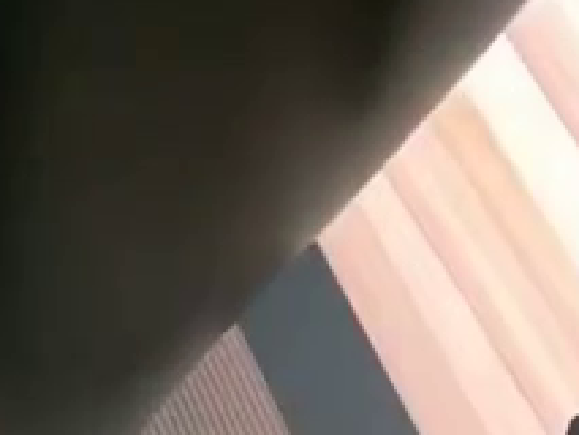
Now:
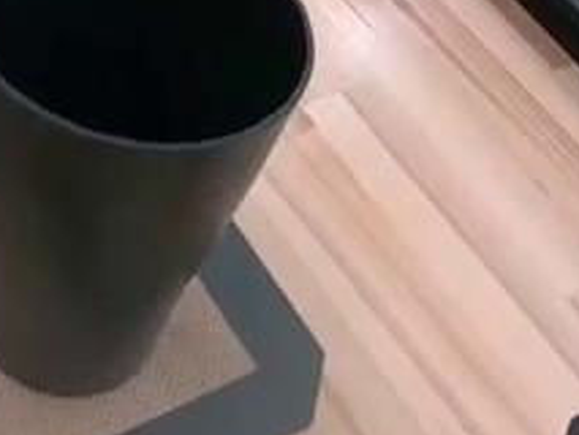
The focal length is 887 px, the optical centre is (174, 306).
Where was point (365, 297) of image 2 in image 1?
[507, 364]
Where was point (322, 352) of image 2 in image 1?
out of view
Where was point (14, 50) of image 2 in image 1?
out of view
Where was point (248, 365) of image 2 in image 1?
out of view
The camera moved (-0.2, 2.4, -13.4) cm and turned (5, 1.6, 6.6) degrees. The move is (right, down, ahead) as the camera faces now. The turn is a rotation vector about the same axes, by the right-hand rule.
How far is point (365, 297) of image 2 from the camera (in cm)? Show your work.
Same point in image 1: (507, 364)
Lens distortion: small
Without the rotation = (507, 364) rotated by (-5, -1.6, -6.6) degrees = (490, 404)
Disparity in x = 490 - 365 = 125 px
Pixels from centre = 490 - 174 = 316 px
Depth = (focal length * move right - pixels from centre * move ahead) / disparity = (887 * (-0.2) - 316 * (-13.4)) / 125 = (-177.4 - (-4234.4)) / 125 = 4057 / 125 = 32.5 cm
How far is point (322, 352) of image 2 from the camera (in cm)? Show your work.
Same point in image 1: out of view, so can't triangulate
Estimated depth: about 30.8 cm
